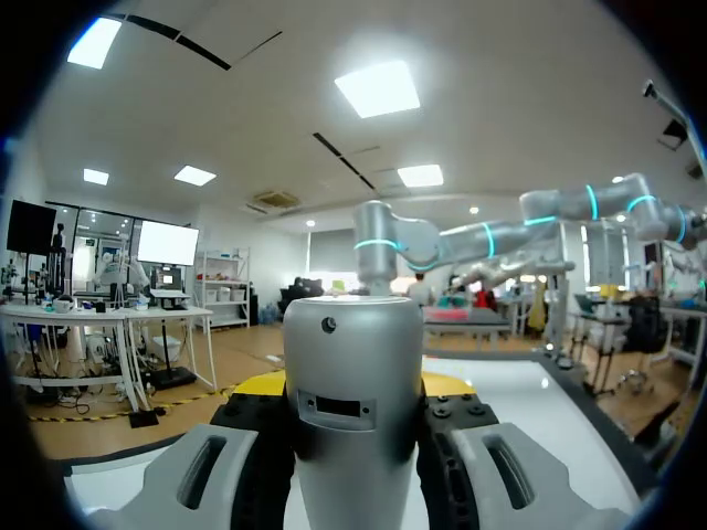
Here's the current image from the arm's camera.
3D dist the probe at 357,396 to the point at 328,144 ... 2.9 m
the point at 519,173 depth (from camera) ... 2.6 m
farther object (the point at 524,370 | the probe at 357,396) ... The point at 524,370
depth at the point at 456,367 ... 0.6 m
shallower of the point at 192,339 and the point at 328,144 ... The point at 328,144
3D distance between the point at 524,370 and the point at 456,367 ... 0.2 m
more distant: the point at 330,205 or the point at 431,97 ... The point at 330,205
